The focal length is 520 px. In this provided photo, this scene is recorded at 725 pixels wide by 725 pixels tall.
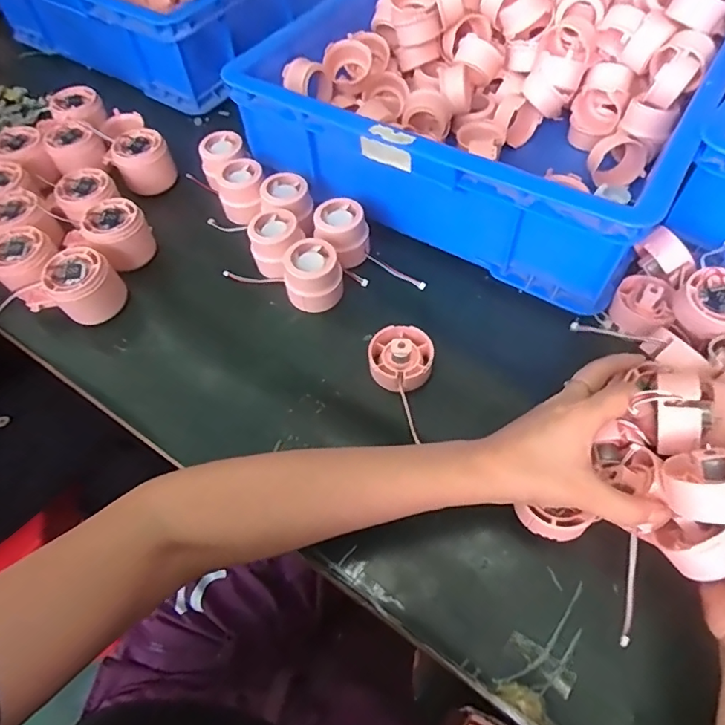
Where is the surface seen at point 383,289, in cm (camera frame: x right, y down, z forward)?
(2.1, -7.2, 50.7)

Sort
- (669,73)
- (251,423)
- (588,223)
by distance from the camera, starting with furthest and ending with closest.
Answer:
(669,73), (251,423), (588,223)

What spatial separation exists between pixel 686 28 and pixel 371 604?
0.586 metres

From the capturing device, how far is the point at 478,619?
1.132 ft

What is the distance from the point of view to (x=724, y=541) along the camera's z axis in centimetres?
29.0

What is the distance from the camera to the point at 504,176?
16.41 inches

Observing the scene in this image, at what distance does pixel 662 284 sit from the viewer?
17.81 inches

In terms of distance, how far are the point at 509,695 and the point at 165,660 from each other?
30.5cm

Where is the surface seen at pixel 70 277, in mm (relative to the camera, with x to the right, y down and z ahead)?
(-263, -77, 465)

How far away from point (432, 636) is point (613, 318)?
312 mm

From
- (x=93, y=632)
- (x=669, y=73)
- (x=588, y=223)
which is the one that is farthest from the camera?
(x=669, y=73)

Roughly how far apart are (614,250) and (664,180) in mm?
59

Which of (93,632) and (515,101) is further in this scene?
(515,101)

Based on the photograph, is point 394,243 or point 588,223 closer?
point 588,223

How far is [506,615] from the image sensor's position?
13.58 inches

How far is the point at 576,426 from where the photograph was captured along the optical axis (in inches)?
13.10

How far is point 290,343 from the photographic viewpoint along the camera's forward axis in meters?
0.481

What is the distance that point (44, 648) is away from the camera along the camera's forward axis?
25.4cm

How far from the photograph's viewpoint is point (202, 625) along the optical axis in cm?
46.0

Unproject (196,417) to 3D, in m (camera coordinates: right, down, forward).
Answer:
(-0.145, 0.048, 0.453)

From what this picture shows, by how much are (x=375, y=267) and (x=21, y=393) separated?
0.436 metres

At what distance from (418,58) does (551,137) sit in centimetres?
17.9

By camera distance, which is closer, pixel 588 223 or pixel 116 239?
pixel 588 223
